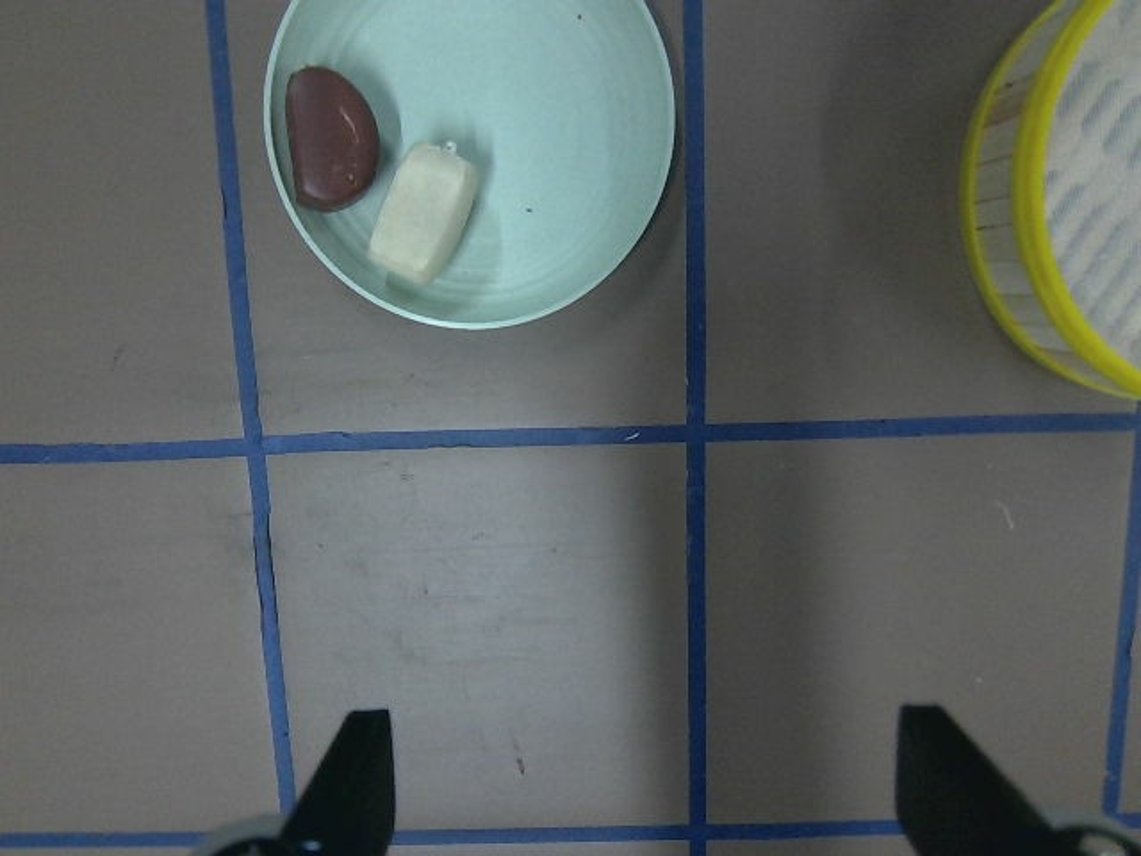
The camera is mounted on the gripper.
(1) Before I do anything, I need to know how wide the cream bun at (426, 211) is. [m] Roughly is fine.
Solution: Roughly 0.04 m.
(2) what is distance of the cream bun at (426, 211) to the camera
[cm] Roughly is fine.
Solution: Depth: 40 cm.
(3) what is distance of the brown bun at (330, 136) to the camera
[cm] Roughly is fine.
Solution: The depth is 39 cm.
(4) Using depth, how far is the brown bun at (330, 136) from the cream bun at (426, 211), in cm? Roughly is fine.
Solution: Estimated: 6 cm.
